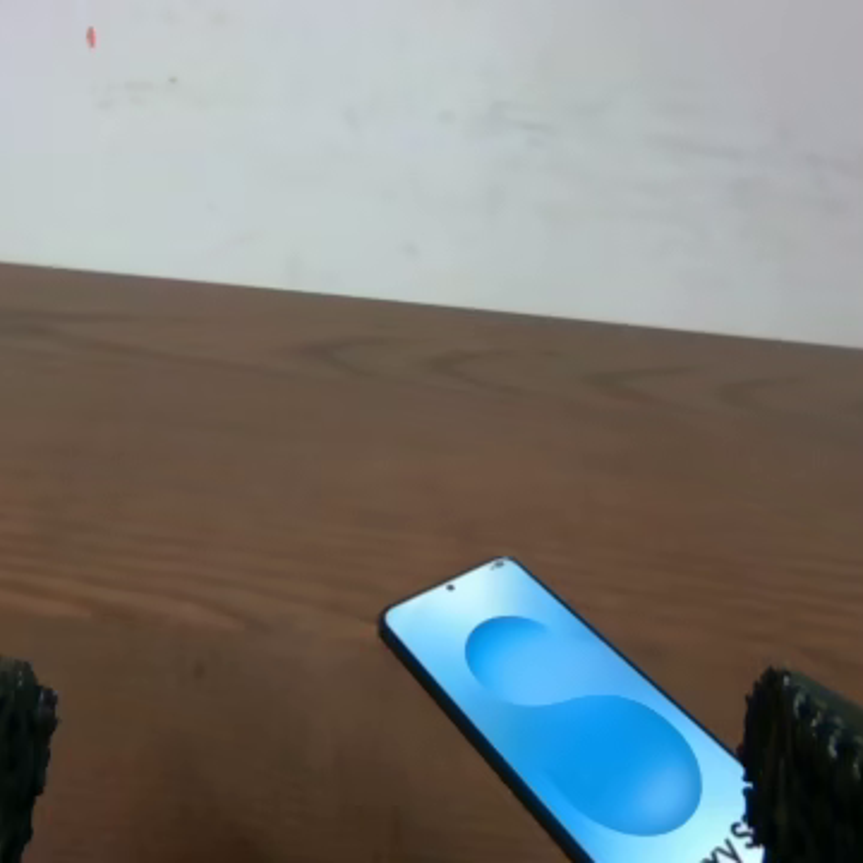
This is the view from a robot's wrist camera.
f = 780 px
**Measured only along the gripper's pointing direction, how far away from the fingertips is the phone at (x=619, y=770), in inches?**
4.7 inches.

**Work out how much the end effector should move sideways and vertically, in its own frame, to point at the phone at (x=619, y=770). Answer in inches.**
3.0 inches to the right; 5.9 inches down.

